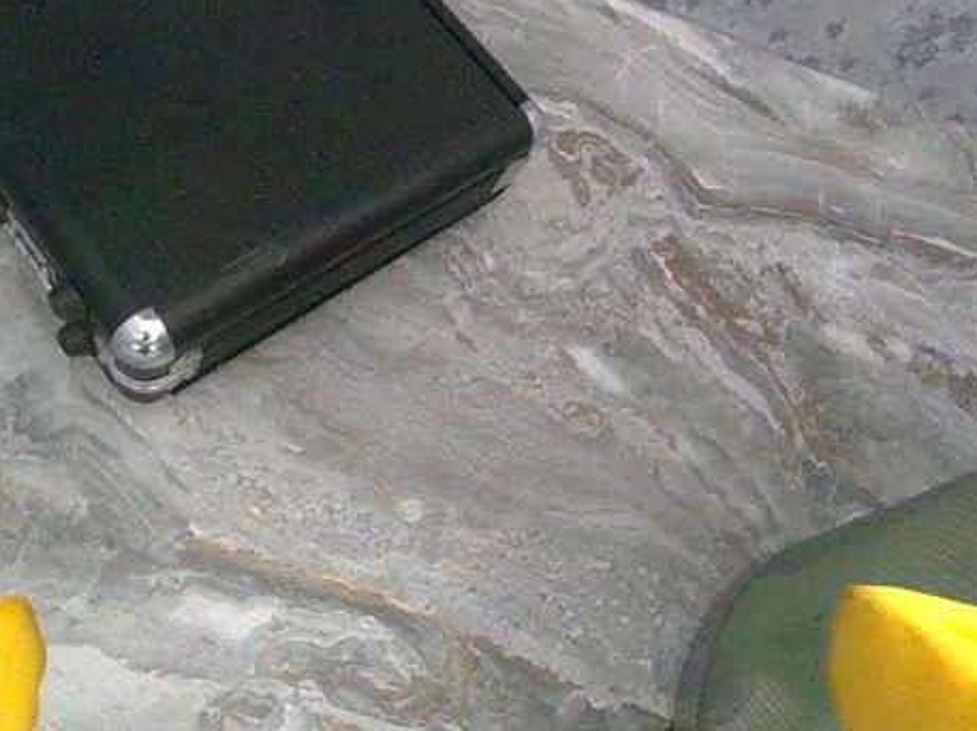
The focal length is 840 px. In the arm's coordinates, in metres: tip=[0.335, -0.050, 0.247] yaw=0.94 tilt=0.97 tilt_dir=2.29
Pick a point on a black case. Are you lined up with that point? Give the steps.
Black case: at (131, 45)
Spot straight below the gripper: (233, 729)
Error right in the image ≈ -0.068 m
Error up in the image ≈ 0.231 m
Image right, in the arm's axes = (cos(yaw), sin(yaw)) = (cos(0.94), sin(0.94)) = (0.590, 0.808)
Image up, in the arm's axes = (-sin(yaw), cos(yaw)) = (-0.808, 0.590)
Move = error right × image right + error up × image up = -0.068 × (0.590, 0.808) + 0.231 × (-0.808, 0.590) = (-0.227, 0.081) m
Goal = tip + move = (0.335, -0.050) + (-0.227, 0.081) = (0.108, 0.031) m
Distance to move = √((-0.227)² + 0.081²) = 0.241 m
Lined up (within 0.02 m)? 0.241 ≥ 0.02, so no
